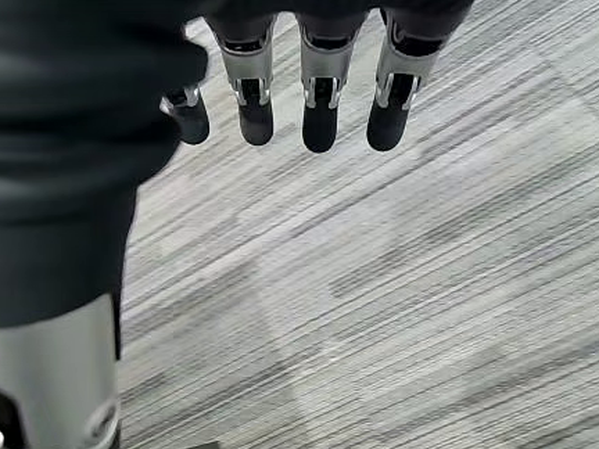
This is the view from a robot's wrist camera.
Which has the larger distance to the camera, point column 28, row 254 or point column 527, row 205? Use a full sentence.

Seen from the camera, of point column 28, row 254 and point column 527, row 205 the further one is point column 527, row 205.

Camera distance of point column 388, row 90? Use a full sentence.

Relative to the camera, point column 388, row 90 sits at a depth of 153 millimetres.

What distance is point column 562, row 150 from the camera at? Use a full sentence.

The range from the camera to point column 562, row 150 is 616 millimetres.

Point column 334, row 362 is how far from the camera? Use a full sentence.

In camera coordinates, point column 334, row 362 has a depth of 645 millimetres.

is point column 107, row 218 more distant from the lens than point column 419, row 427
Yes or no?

No

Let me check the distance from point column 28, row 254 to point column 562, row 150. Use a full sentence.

As the crow flies, point column 28, row 254 to point column 562, row 150 is 692 millimetres.

